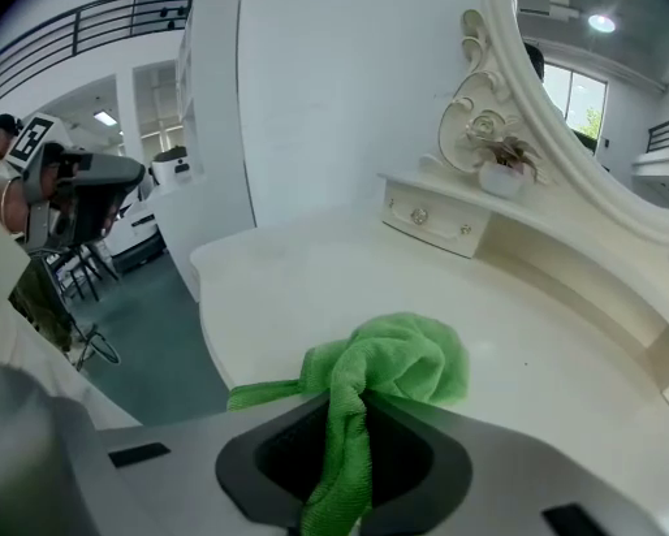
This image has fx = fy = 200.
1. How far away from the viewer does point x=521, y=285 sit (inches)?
Roughly 7.9 in from the viewpoint.
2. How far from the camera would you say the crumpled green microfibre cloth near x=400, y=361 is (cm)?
9.8 cm or so.
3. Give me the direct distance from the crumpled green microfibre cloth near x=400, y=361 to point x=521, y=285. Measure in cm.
Somewhere around 24.3 cm.
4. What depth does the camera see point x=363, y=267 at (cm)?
Around 23.7 cm.
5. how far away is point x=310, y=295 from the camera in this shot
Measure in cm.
Depth: 19.5 cm.
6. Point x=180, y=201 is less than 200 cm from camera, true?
yes
